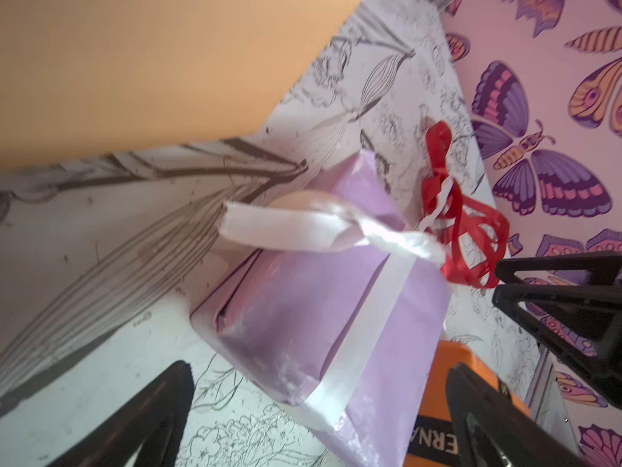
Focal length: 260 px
### Can you see whether the large peach-tan paper-wrapped box at (102, 81) or the spot at pixel (405, 50) is farther from the camera?
the spot at pixel (405, 50)

### Is the spot at pixel (315, 400) more in the foreground than the spot at pixel (221, 107)? Reply YES or NO.
YES

### i need the depth for the spot at pixel (102, 25)
[mm]
81 millimetres

### Find the distance between the spot at pixel (201, 21) and the camera. [mm]
94 millimetres

### Depth to the spot at pixel (129, 339), please. [mm]
149 millimetres

